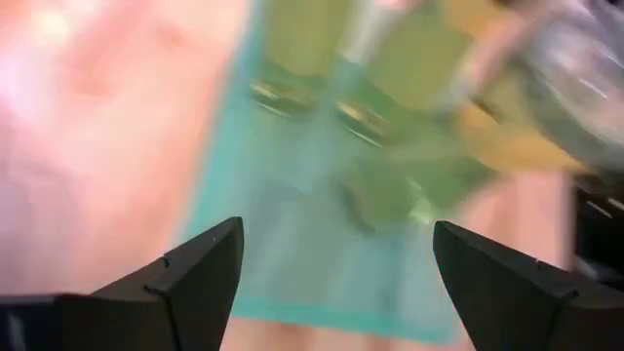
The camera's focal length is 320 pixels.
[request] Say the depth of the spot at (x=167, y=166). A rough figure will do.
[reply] Approx. 0.26 metres
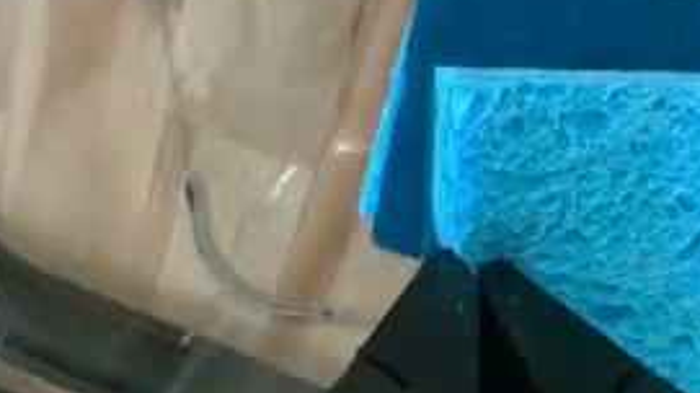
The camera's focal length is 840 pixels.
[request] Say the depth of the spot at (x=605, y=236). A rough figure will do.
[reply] Approx. 0.10 metres
